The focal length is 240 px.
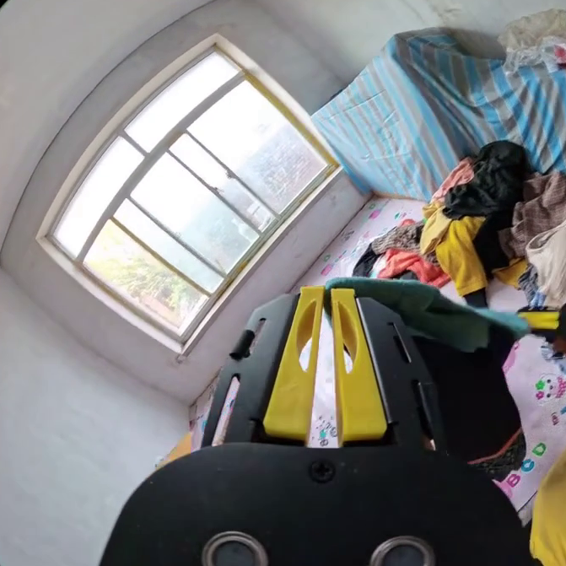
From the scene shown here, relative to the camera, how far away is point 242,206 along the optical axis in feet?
7.414

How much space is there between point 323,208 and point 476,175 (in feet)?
4.798

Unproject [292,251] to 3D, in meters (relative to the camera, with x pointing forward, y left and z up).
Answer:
(2.269, -0.086, 0.301)

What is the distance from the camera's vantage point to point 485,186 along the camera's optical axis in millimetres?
839

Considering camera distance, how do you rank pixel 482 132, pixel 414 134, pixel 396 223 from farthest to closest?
1. pixel 396 223
2. pixel 414 134
3. pixel 482 132

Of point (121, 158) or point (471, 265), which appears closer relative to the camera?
point (471, 265)

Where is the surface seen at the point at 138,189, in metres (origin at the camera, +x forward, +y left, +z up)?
(1.970, 1.399, 0.890)

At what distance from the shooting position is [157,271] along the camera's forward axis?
2226 millimetres

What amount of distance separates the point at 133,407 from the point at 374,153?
3127 millimetres

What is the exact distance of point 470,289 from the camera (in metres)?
0.845

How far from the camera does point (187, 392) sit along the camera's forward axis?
2442 millimetres

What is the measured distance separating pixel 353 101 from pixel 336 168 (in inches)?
38.01

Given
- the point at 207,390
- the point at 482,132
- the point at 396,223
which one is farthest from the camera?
the point at 207,390

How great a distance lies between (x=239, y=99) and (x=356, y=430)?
2.686m

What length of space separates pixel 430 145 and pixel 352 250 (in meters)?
1.041

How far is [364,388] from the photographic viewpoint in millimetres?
69

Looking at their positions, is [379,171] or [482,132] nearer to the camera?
[482,132]

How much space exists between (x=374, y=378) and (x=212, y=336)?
7.946 feet

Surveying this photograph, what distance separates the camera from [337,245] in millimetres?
2208

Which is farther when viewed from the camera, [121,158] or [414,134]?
[121,158]

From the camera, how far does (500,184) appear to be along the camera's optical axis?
30.42 inches

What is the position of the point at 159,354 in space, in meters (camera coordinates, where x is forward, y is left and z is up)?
(2.248, 1.302, -0.724)

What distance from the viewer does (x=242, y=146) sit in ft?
6.871
